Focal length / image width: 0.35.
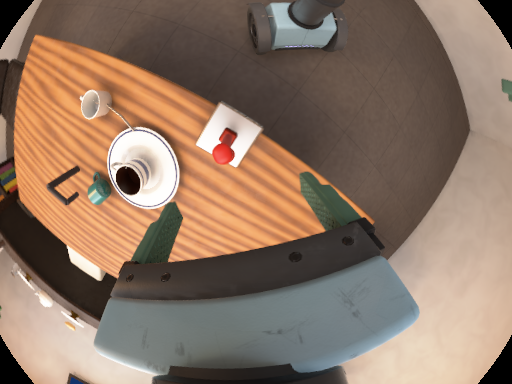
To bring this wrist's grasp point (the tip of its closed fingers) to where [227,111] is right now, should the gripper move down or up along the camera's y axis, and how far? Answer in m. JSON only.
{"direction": "up", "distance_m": 0.194}

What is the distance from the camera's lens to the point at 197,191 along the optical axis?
20.87 inches

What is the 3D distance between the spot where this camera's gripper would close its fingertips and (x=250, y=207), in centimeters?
42.6

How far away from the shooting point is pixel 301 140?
124.2cm

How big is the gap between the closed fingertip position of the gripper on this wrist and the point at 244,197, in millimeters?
405

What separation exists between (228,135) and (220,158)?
0.134 metres

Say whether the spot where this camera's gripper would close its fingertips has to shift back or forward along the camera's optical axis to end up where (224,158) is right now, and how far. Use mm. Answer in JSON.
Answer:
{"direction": "forward", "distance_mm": 89}

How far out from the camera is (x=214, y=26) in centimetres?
79.5

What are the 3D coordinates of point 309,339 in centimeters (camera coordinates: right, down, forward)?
(1.3, 3.6, 3.1)

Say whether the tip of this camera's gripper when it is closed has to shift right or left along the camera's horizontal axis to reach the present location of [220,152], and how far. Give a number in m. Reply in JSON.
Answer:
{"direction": "left", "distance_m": 0.033}

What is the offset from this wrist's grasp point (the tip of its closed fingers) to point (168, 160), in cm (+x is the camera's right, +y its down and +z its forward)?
(-23.4, -9.4, 30.5)

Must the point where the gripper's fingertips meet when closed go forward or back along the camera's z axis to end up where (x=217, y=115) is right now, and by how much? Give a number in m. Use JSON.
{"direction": "forward", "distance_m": 0.233}

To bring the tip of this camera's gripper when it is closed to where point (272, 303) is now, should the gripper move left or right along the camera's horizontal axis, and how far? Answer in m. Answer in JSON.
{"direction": "right", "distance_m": 0.021}

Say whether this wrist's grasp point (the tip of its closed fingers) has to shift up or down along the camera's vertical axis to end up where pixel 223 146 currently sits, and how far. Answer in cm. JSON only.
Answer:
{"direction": "up", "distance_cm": 6.7}

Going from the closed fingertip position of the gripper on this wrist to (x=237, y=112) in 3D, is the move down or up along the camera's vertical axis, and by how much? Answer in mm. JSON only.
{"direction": "up", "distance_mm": 192}

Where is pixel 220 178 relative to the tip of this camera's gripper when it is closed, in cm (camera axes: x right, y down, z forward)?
(-9.0, -4.5, 36.7)

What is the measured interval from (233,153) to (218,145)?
26 millimetres

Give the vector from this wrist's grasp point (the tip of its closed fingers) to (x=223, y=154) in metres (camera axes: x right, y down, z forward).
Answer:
(-0.029, -0.056, 0.087)

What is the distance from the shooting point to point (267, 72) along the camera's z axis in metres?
0.997
